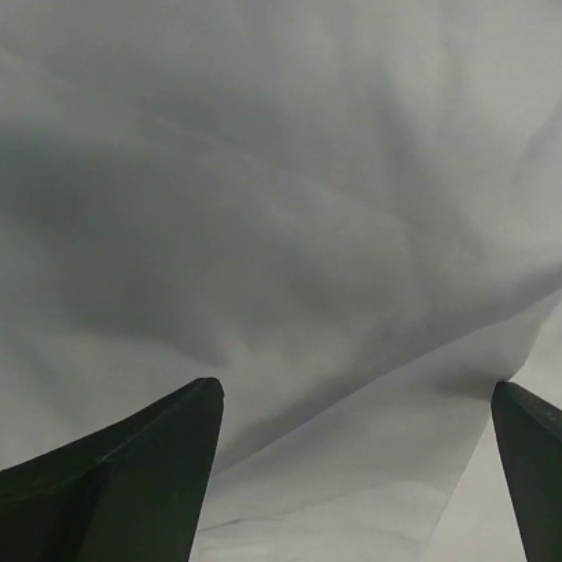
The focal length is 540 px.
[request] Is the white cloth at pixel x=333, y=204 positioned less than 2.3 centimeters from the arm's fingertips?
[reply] no
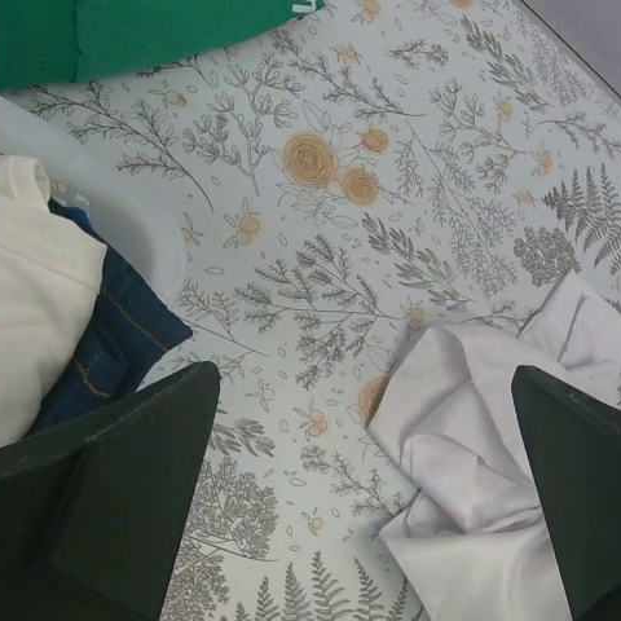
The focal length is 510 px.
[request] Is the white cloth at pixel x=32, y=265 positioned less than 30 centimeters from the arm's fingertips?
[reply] yes
